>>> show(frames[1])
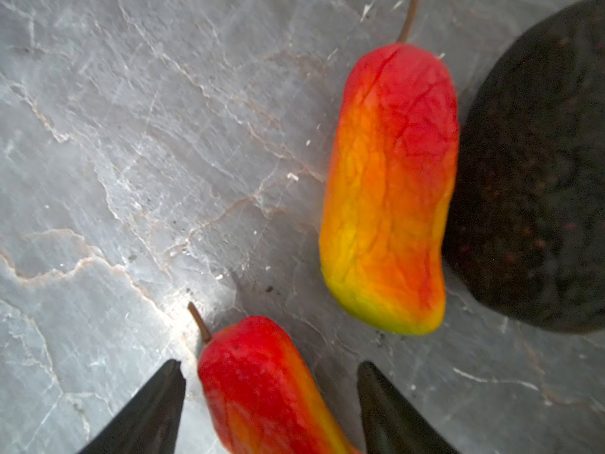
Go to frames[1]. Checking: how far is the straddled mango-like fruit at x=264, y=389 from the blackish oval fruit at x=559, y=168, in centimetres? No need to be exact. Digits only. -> 9
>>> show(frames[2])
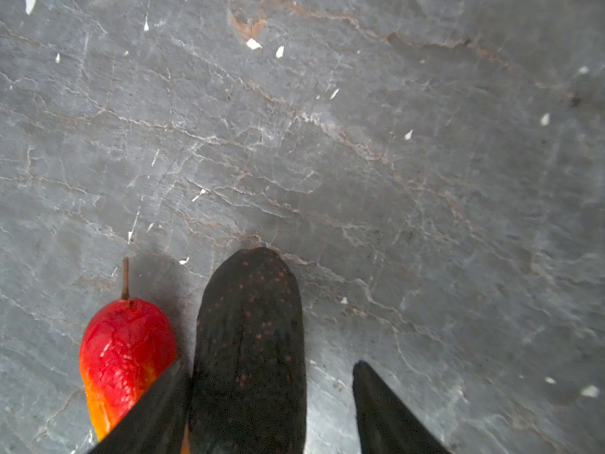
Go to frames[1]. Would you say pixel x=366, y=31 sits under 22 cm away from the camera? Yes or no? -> yes
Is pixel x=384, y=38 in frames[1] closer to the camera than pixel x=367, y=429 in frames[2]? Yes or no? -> no
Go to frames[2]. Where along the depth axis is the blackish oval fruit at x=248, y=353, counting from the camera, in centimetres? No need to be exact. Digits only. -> 8
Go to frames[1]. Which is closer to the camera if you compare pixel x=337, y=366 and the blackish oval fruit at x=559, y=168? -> blackish oval fruit at x=559, y=168
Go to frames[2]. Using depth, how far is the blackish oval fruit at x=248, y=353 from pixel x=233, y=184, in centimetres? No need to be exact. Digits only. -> 7
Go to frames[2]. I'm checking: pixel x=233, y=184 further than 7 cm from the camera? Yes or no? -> yes
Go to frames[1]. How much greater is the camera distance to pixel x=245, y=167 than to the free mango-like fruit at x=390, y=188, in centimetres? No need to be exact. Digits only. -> 3
